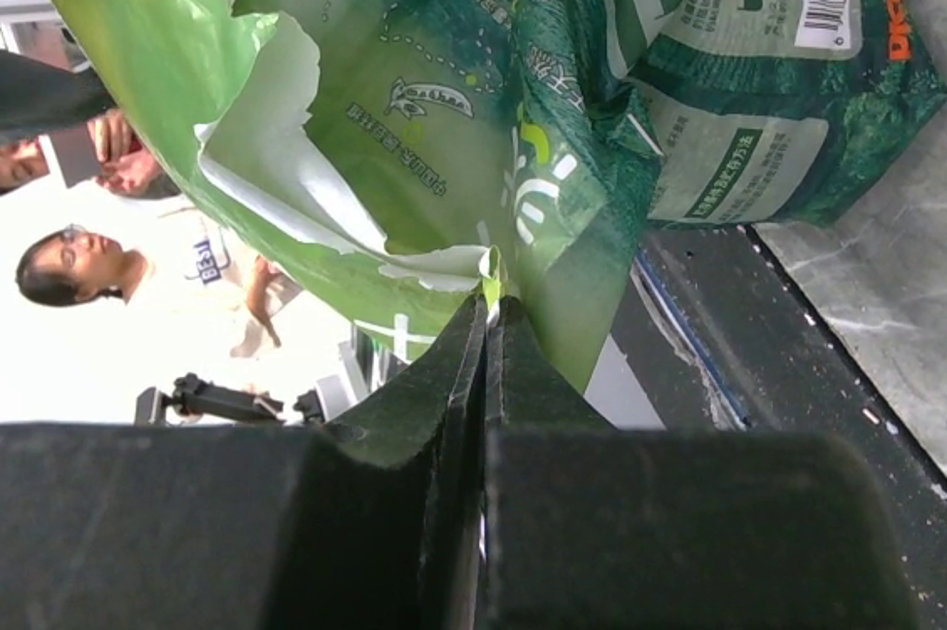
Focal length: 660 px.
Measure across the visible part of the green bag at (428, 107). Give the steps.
Physical size ~ 20.9 cm
Edge pixels: (124, 107), (939, 107)
Apparent size = 939 - 124 = 815 px
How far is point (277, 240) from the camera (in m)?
0.149
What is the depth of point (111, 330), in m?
1.668
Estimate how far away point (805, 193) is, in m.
0.179
